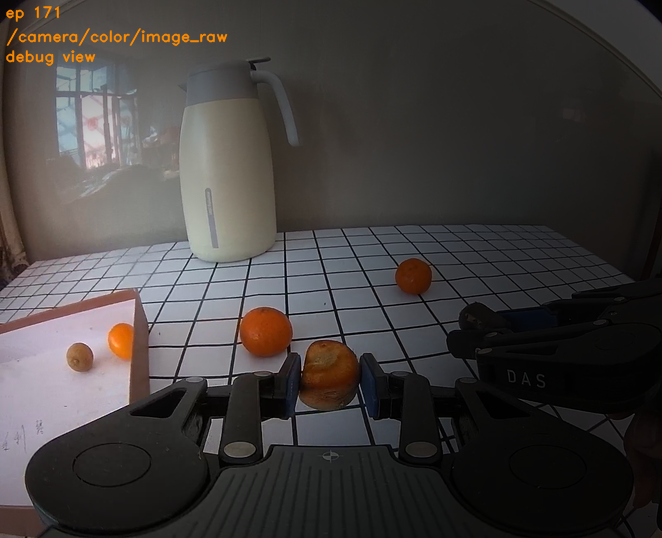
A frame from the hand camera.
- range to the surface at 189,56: 36.8 centimetres
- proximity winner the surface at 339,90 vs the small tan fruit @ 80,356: The small tan fruit @ 80,356
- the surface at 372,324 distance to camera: 28.4 centimetres
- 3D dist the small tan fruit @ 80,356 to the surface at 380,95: 54.7 centimetres
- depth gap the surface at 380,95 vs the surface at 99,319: 20.9 centimetres
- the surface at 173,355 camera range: 24.3 centimetres
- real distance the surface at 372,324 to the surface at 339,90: 38.8 centimetres
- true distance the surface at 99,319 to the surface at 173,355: 9.0 centimetres
